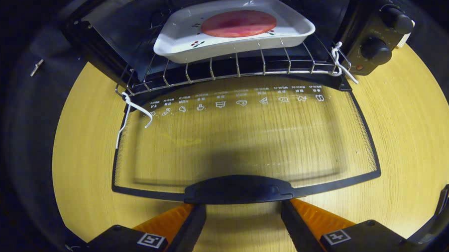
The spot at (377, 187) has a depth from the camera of 123 millimetres.
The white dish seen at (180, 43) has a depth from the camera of 144 millimetres.
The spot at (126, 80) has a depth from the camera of 152 millimetres.
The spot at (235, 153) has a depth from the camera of 167 millimetres.
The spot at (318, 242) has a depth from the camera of 56 millimetres.
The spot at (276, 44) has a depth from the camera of 124 millimetres.
